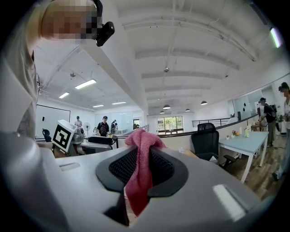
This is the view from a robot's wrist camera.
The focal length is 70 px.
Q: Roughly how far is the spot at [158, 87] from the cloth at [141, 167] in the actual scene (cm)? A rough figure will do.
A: 505
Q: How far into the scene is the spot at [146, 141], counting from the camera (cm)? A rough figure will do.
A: 10
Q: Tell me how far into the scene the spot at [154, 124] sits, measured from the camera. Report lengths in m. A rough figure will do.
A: 7.12
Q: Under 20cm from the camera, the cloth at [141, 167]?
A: yes
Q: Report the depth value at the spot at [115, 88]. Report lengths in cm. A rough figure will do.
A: 422
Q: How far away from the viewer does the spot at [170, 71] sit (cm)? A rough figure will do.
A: 316
